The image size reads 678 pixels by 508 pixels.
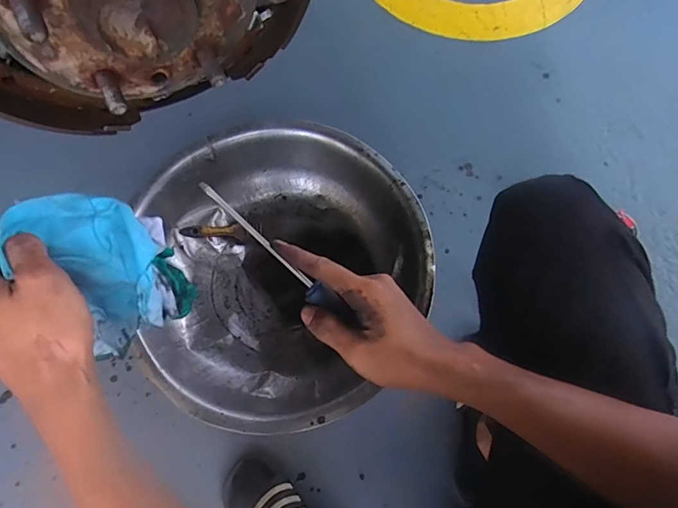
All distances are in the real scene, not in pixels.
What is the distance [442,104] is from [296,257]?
88.5cm

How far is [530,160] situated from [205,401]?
33.84 inches

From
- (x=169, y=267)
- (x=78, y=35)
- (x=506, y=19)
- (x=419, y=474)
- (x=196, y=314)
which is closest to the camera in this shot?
(x=78, y=35)

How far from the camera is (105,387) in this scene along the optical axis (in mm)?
810

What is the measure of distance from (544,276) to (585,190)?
86 millimetres

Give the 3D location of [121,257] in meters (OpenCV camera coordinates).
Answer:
(-0.162, 0.003, 0.330)

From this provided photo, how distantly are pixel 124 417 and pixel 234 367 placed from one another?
21.5 cm

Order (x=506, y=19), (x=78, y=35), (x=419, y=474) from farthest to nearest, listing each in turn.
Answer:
1. (x=506, y=19)
2. (x=419, y=474)
3. (x=78, y=35)

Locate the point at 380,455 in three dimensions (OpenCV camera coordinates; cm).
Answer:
(7.0, 34.1, 74.6)

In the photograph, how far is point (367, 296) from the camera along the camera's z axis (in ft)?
1.12

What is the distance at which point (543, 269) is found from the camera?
1.330ft

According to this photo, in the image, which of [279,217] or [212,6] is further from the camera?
[279,217]

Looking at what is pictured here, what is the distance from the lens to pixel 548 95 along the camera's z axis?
920 mm

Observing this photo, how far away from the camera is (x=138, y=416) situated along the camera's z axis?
0.79 m

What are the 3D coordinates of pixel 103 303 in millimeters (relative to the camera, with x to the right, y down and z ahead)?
(-194, 41, 367)

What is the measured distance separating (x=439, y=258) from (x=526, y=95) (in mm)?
424

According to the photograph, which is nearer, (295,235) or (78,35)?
(78,35)

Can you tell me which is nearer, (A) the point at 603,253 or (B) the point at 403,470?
(A) the point at 603,253

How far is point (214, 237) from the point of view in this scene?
84.5 cm

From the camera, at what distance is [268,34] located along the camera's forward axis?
0.35m

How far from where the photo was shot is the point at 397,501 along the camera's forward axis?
0.72m

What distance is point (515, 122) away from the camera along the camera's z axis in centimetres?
100.3

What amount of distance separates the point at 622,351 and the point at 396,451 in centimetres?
45.7
